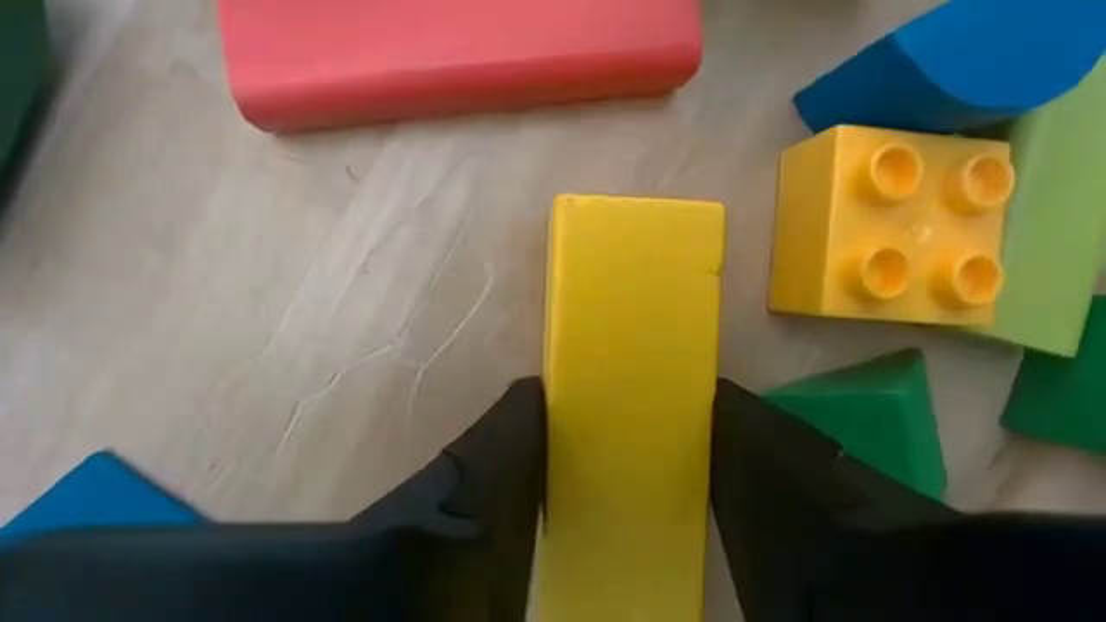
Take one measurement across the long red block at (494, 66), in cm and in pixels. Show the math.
Real size ≈ 7.9 cm
Endpoints: (228, 66), (699, 66)
Size in the image = 699 - 228 = 471 px
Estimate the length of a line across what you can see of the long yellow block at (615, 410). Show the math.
Real size ≈ 2.7 cm
Endpoints: (547, 407), (711, 416)
Size in the image = √((711 - 547)² + (416 - 407)²) = 164 px
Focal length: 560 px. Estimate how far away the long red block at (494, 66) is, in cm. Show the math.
Distance from the camera = focal length · real size / size in the image = 560 · 7.9 / 471 = 9.4 cm
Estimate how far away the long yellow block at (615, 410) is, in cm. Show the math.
Distance from the camera = focal length · real size / size in the image = 560 · 2.7 / 164 = 9.2 cm
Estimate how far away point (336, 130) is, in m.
0.103
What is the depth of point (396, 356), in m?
0.107
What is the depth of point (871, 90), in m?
0.092
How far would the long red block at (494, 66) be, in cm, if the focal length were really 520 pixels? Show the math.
Distance from the camera = focal length · real size / size in the image = 520 · 7.9 / 471 = 8.7 cm
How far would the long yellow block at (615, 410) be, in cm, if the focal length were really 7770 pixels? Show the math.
Distance from the camera = focal length · real size / size in the image = 7770 · 2.7 / 164 = 127.9 cm
